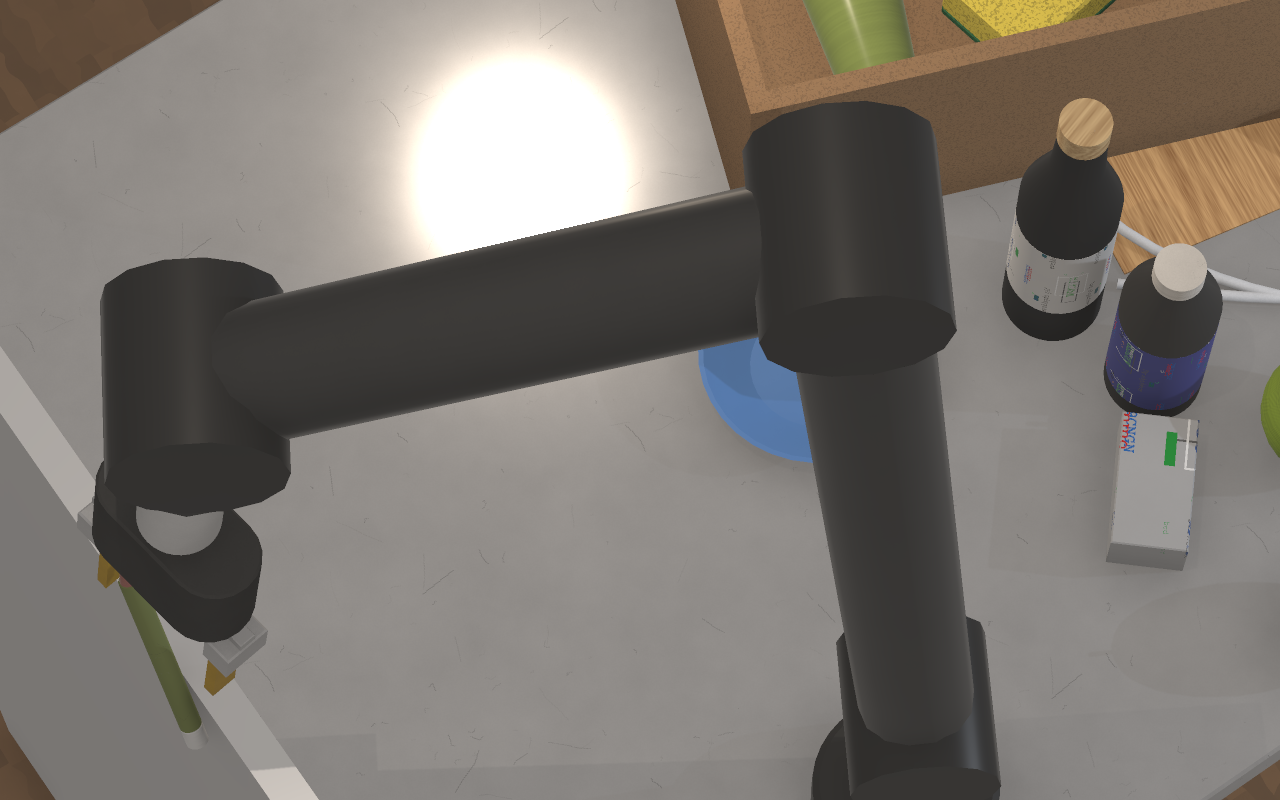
Find the depth of the bottle at (1163,333).
=> Approximately 2.54 meters
Tell me the distance from the camera to the marker at (165,667).
=> Approximately 2.23 meters
camera distance: the box at (1152,491) less than pixel (862,102)?
=> No
